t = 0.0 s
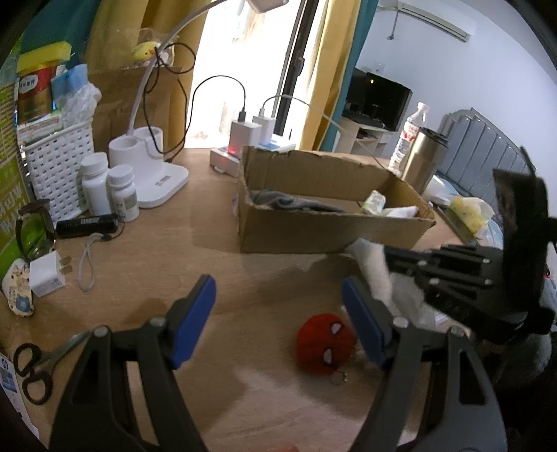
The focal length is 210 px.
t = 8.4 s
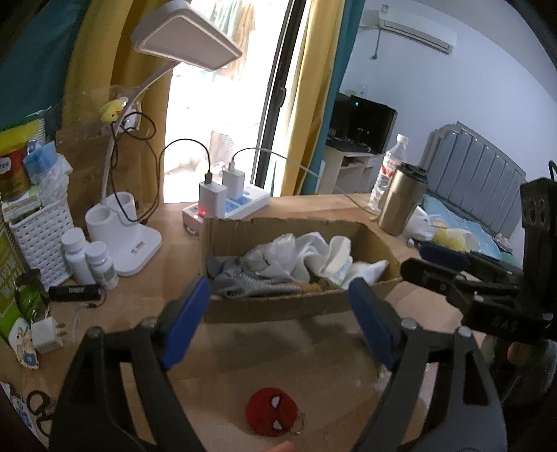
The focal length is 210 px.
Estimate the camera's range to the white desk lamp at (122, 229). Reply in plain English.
The white desk lamp at (122, 229) sits about 24.6cm away.
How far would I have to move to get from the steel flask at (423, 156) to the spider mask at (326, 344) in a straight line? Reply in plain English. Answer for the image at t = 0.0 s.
Around 45.3cm, point to point.
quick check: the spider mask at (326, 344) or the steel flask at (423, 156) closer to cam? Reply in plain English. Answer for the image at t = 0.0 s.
The spider mask, it seems.
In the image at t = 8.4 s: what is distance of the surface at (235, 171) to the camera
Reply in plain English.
Depth: 39.7cm.
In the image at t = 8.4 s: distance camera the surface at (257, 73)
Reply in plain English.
Estimated at 127.3cm.
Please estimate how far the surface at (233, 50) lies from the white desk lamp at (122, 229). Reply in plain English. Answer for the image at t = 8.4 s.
Around 27.2cm, point to point.
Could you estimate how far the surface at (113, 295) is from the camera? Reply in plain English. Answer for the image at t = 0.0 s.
Its depth is about 13.9cm.
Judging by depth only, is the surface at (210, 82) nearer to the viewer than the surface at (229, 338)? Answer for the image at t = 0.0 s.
No
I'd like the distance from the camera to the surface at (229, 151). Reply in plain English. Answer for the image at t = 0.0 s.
Close to 32.9cm.
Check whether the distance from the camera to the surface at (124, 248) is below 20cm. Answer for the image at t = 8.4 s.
No
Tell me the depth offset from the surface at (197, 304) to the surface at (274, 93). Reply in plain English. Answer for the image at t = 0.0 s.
That's about 112.2cm.
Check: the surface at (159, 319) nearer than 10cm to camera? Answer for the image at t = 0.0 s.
Yes
